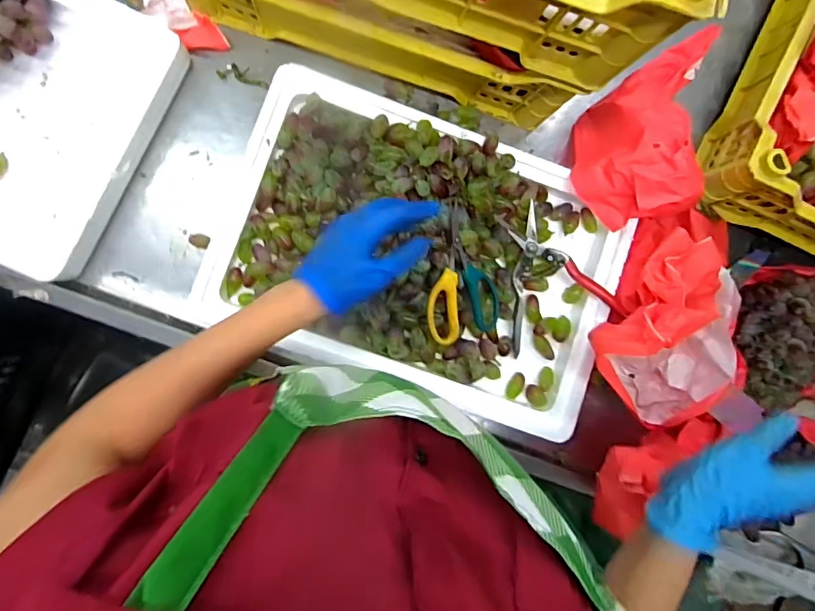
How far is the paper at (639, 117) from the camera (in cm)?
56.4
